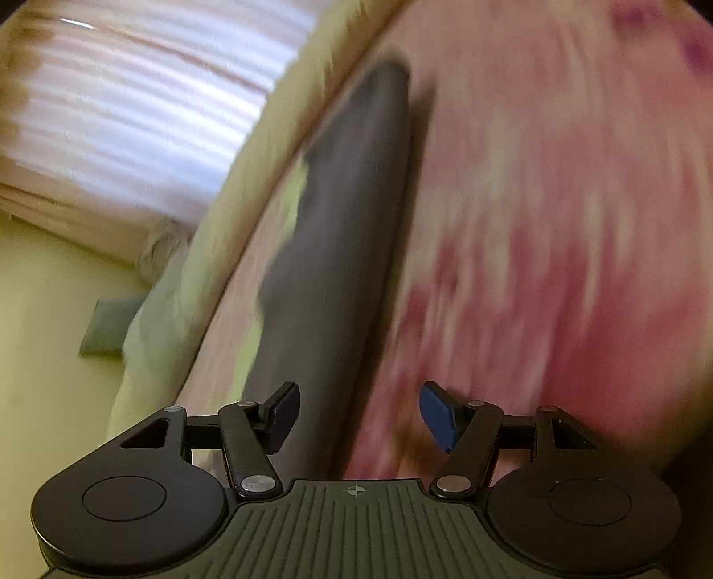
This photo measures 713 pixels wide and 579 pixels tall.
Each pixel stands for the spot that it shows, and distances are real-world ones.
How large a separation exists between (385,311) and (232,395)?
36.5cm

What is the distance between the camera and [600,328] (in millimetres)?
106

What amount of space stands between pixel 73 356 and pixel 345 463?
1.842m

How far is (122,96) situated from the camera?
4.150ft

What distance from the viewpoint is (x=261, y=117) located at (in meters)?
0.719

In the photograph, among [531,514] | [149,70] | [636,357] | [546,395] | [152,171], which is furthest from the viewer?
[152,171]

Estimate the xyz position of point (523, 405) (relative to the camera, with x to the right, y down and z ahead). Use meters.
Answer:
(0.073, 0.040, 0.127)

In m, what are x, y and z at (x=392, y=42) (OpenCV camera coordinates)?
(0.069, -0.478, 0.449)

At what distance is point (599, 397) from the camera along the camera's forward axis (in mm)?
99

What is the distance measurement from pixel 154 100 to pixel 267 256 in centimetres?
165.5

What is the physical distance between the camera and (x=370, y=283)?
22.2cm

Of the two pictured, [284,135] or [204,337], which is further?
[204,337]

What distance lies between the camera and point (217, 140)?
1.625 metres

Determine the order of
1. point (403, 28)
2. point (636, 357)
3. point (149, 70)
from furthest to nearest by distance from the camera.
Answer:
point (149, 70)
point (403, 28)
point (636, 357)

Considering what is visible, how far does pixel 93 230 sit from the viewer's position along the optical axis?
5.582 feet

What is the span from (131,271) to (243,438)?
244.4 centimetres

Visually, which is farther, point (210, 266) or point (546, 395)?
point (210, 266)

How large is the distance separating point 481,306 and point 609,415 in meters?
0.087

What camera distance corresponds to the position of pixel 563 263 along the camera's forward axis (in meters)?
0.129

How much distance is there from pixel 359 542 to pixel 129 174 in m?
2.229

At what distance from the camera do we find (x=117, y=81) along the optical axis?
1193 mm

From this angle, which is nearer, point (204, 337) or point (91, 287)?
point (204, 337)

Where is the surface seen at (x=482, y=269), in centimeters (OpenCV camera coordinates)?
(6.9, -2.2, 17.0)
